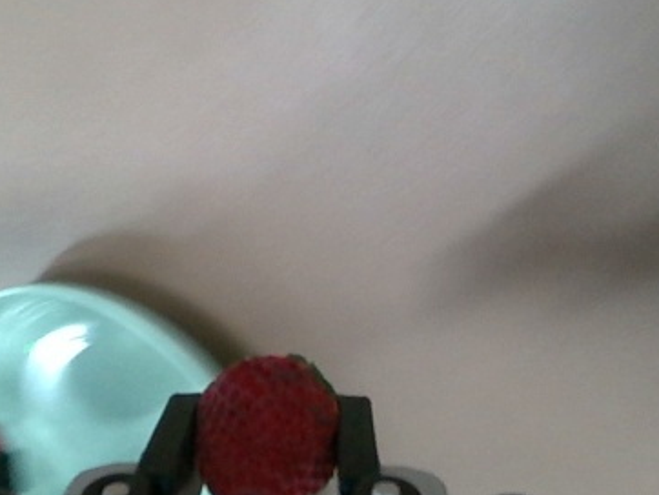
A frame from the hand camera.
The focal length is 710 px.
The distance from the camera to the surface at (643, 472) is 25.0 centimetres.
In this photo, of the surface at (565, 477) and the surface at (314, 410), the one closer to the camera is the surface at (314, 410).
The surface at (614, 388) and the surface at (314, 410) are 13.9 centimetres apart.
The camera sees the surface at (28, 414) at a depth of 36.8 centimetres.
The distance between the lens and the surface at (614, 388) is 24.3 centimetres.
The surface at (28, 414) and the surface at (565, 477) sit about 26.2 centimetres from each other.
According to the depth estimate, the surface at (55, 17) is 28.2 centimetres from the camera.
